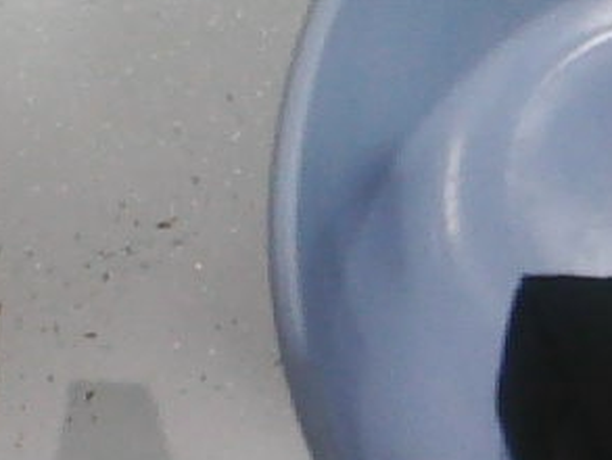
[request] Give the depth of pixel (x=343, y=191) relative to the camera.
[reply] around 140 mm
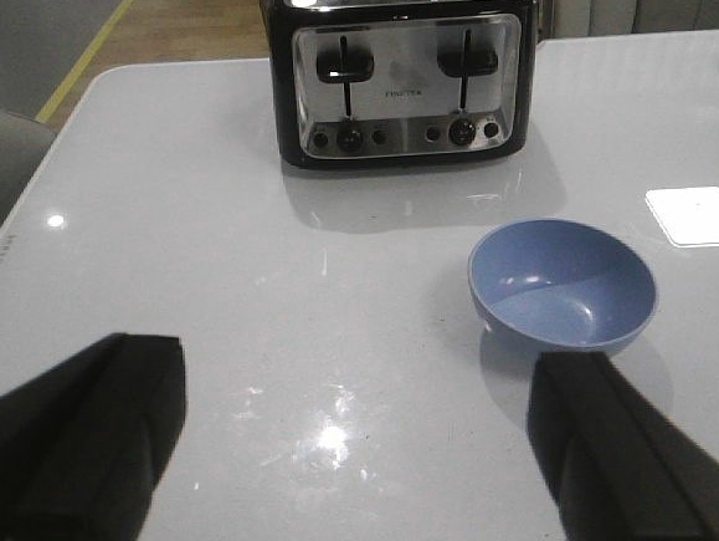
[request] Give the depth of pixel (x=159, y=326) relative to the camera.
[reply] around 514 mm
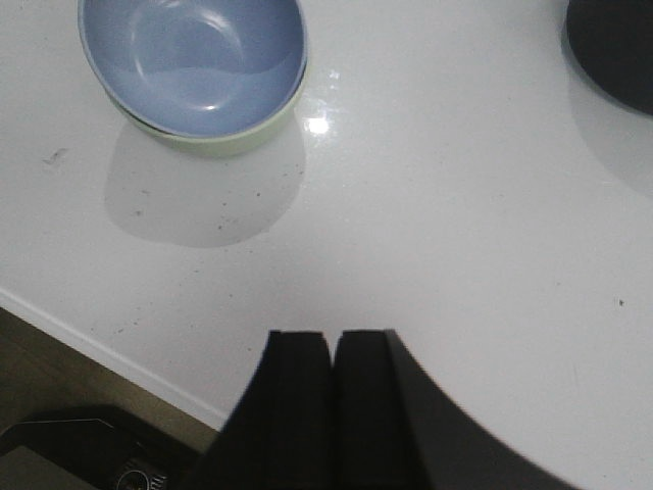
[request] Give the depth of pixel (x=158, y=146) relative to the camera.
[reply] around 365 mm
